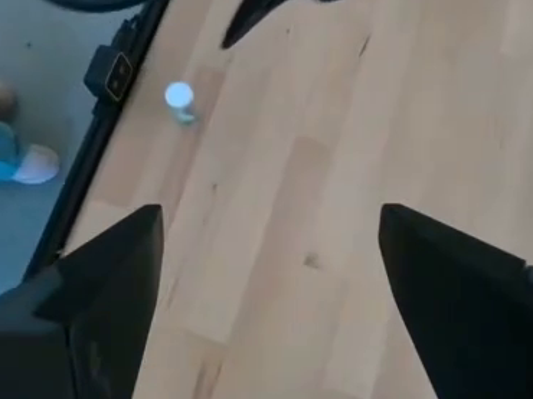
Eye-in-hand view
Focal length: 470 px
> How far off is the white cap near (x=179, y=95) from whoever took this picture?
around 45.7 centimetres
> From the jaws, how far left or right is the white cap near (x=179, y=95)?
left by 5.7 centimetres
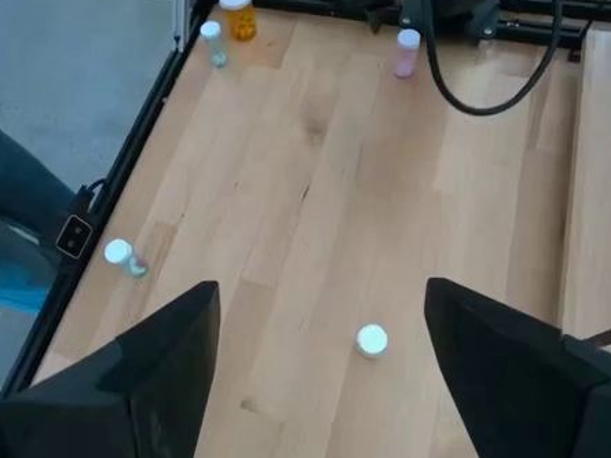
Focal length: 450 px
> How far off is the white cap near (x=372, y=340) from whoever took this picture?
around 40.4 centimetres
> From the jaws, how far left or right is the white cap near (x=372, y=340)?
right by 6.7 centimetres
